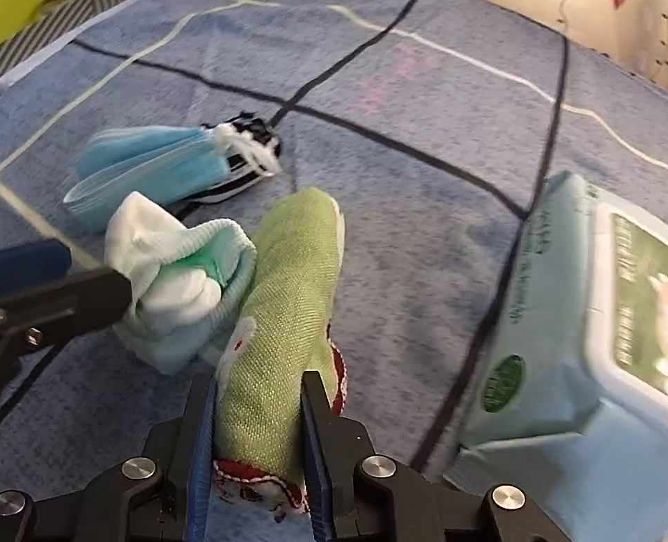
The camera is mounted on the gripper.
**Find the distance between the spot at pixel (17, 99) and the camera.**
28.2 cm.

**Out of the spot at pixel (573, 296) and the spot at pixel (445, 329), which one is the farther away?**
The spot at pixel (445, 329).

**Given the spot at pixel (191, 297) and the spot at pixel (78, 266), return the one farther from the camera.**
The spot at pixel (78, 266).

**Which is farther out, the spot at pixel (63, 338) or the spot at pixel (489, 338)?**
The spot at pixel (489, 338).

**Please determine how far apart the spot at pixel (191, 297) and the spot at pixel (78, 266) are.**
11.4 cm.

